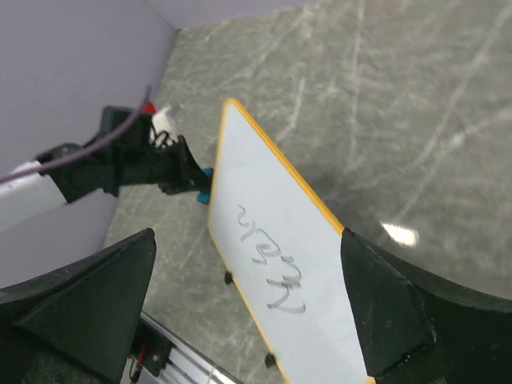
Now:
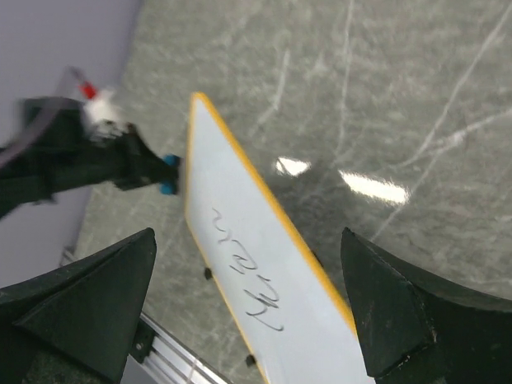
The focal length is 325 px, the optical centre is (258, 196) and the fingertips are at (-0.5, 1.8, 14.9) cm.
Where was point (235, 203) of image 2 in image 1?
[261, 193]
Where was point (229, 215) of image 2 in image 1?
[254, 208]
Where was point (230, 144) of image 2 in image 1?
[260, 139]
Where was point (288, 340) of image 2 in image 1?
[310, 322]
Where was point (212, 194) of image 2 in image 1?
[238, 192]
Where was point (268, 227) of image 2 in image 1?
[293, 207]
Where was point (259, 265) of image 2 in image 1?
[282, 249]
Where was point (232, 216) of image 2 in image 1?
[257, 207]
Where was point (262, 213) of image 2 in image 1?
[288, 195]
